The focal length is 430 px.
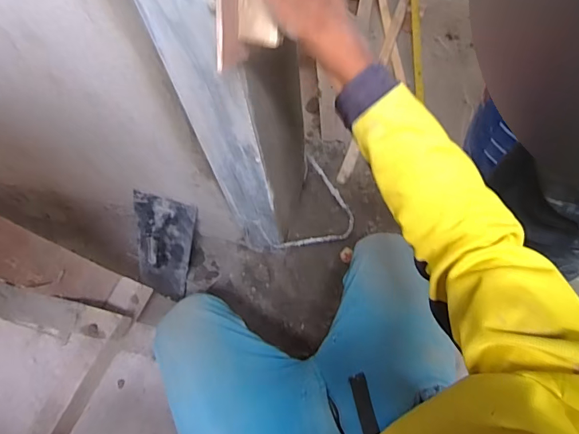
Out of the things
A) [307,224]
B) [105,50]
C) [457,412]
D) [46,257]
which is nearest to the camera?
[457,412]

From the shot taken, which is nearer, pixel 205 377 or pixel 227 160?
pixel 227 160

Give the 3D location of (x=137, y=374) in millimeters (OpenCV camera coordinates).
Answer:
(-305, 319, 889)

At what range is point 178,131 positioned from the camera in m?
0.567

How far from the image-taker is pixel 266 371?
0.624 meters

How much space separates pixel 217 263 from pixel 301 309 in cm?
21.5

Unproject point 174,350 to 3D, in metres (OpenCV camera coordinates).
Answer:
(-0.168, 0.197, 0.646)

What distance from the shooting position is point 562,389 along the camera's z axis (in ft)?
0.771

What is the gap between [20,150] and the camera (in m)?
0.795

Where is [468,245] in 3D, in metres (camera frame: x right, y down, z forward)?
(0.155, 0.025, 0.357)

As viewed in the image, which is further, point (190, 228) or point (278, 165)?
point (190, 228)

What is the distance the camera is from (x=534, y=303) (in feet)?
1.034

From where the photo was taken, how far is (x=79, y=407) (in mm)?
609

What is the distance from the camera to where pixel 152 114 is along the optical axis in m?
0.546

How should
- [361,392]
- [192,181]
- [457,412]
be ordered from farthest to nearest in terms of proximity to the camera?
[192,181], [361,392], [457,412]

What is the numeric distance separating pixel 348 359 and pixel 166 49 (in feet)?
1.551

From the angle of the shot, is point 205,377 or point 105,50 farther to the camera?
point 205,377

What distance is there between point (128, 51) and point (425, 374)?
55.7cm

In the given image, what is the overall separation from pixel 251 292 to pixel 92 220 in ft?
1.241

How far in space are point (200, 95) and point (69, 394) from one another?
438mm

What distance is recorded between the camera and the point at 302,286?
37.04 inches

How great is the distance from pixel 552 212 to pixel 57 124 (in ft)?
2.475

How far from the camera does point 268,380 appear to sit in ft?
2.034
